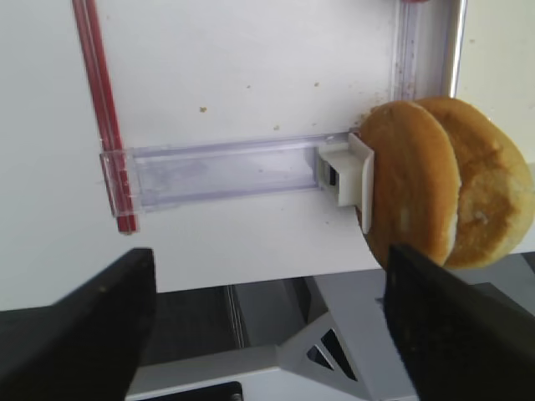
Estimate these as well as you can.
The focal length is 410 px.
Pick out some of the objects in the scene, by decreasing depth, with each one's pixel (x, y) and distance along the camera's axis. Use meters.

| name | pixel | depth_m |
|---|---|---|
| clear plastic strip | [160, 178] | 0.239 |
| clear plastic strip | [405, 67] | 0.234 |
| white plastic block | [345, 170] | 0.206 |
| red strip | [85, 12] | 0.202 |
| round bread bun | [496, 210] | 0.183 |
| round bread bun | [417, 185] | 0.172 |

